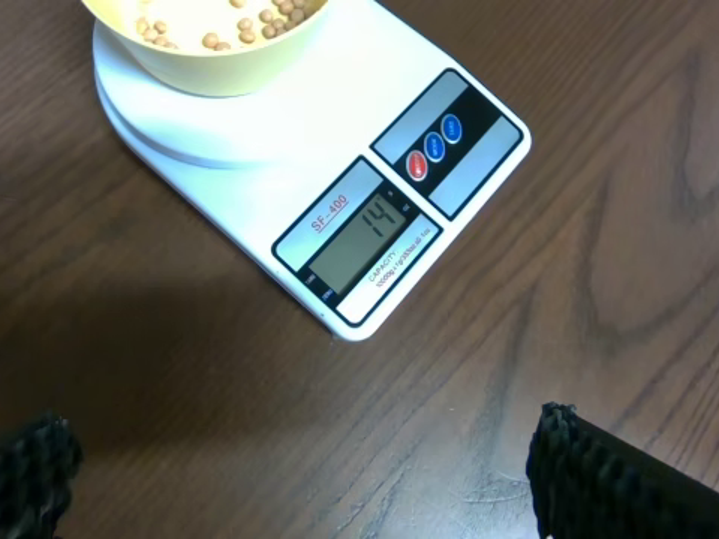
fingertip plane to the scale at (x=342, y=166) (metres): 0.166
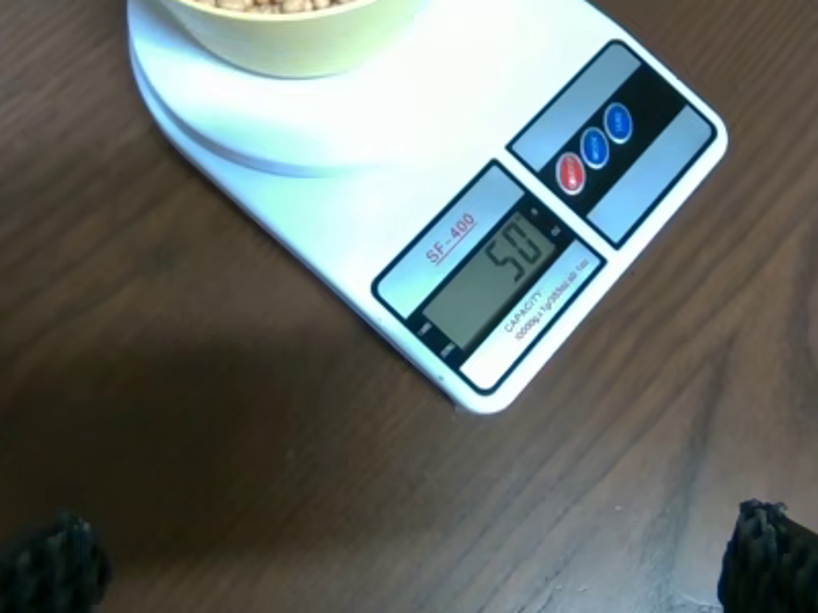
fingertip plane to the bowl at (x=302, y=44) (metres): 0.152
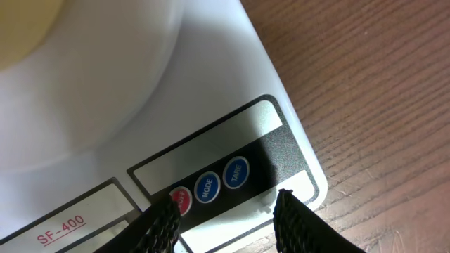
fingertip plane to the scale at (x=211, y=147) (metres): 0.011
